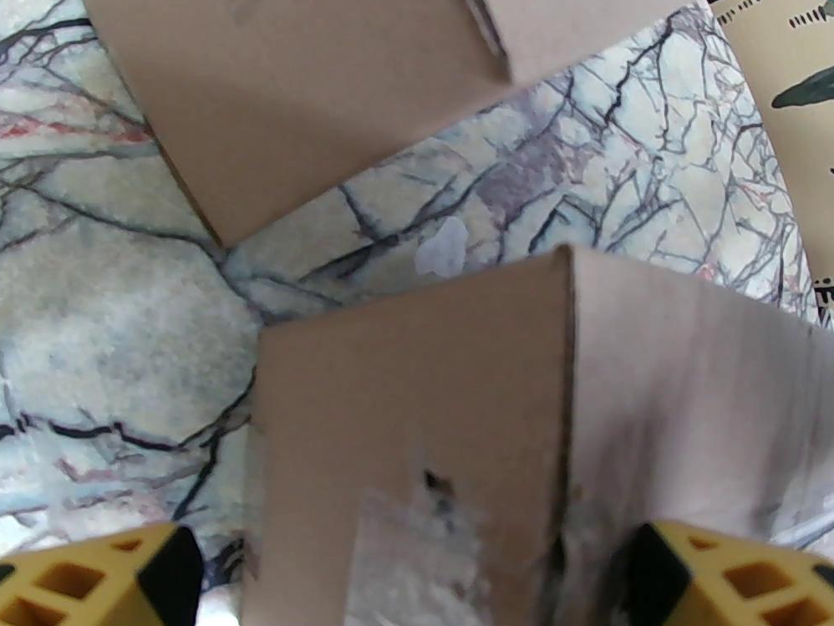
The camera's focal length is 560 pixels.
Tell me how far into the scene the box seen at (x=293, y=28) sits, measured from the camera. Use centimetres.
10.0cm

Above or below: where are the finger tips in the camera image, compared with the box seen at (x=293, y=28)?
below

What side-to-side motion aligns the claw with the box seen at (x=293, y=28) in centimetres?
1.6cm left

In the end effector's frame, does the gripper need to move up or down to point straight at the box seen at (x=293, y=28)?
up

